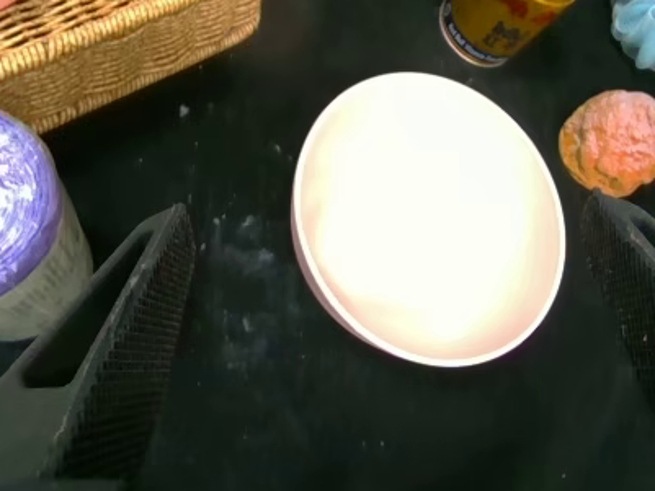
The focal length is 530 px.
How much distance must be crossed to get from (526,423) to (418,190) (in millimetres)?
159

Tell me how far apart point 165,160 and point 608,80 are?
0.359 metres

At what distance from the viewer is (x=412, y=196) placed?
0.317 metres

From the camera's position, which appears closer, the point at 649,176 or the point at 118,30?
the point at 118,30

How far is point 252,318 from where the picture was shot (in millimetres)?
286

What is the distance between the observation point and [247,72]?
12.57 inches

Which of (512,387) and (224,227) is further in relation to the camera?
(512,387)

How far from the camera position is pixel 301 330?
0.293m

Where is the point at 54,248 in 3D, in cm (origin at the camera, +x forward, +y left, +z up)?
(17.1, 8.7, -0.1)

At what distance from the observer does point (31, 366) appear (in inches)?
3.08

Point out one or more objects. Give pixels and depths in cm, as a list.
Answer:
- pink bowl (432, 216): 31.8 cm

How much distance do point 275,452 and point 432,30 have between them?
29.9 cm

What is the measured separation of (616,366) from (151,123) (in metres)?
0.338

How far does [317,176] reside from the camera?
10.74 inches

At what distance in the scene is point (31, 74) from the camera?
0.740 feet

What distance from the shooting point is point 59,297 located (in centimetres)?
20.8

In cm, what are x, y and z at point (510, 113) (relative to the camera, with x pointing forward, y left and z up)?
(38.1, -13.5, 9.7)

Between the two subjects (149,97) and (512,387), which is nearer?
(149,97)
